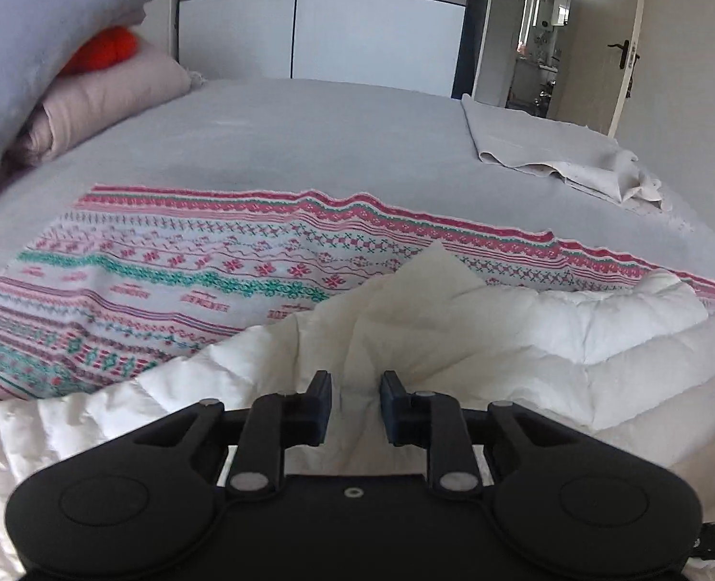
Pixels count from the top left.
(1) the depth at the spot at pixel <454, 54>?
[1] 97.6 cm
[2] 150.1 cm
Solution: [2]
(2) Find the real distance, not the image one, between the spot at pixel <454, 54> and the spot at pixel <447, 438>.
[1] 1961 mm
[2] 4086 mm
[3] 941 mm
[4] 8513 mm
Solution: [1]
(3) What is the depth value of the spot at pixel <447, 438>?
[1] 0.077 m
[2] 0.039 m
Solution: [1]
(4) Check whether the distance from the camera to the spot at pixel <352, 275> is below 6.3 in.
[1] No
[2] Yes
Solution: [1]
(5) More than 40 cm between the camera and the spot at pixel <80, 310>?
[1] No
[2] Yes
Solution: [1]
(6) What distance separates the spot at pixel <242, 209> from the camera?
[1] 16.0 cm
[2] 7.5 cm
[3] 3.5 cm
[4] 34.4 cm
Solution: [4]
